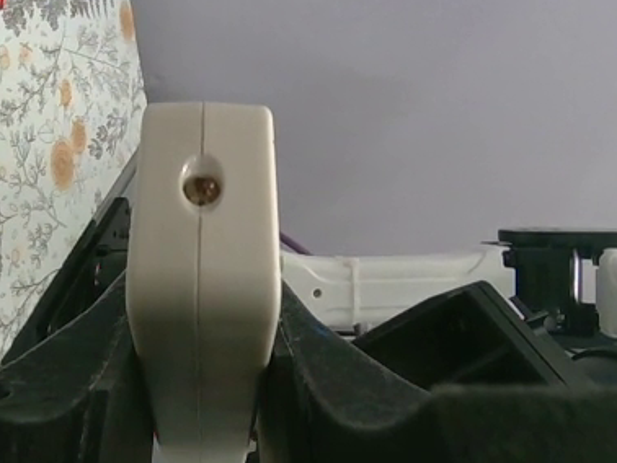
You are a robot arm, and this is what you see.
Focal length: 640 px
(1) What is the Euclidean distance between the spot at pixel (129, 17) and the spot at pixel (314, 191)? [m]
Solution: around 0.30 m
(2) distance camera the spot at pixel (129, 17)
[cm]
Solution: around 62 cm
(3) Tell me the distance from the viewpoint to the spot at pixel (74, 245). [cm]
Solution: around 48 cm
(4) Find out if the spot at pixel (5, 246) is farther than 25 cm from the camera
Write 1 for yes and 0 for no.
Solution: 1
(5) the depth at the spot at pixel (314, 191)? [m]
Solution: around 0.78 m
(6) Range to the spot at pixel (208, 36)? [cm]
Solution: around 68 cm
